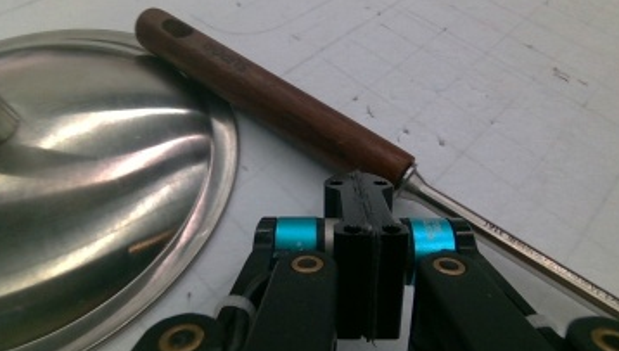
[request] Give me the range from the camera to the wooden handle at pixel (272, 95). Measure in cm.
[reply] About 13.3 cm from the camera.
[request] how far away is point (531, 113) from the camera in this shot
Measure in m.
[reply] It's roughly 0.152 m from the lens.
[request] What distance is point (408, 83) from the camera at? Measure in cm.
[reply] The depth is 16.0 cm.
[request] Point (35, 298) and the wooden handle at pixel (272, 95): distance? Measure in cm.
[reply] roughly 9.2 cm
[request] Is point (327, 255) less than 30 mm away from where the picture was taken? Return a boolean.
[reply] False
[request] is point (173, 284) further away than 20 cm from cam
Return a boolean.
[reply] False
